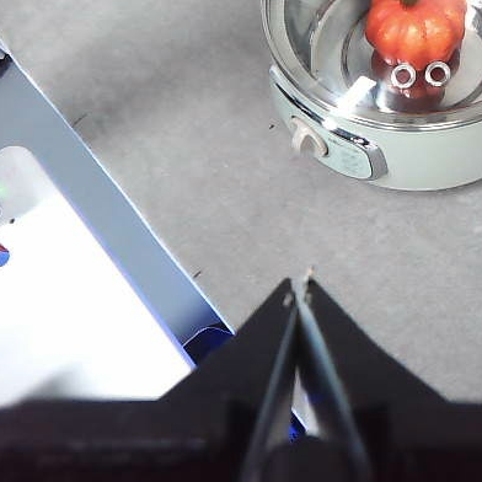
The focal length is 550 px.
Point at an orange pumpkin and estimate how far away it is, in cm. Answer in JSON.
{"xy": [416, 30], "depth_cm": 42.4}
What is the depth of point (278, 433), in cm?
10.2
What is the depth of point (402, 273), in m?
0.471
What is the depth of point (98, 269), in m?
0.522
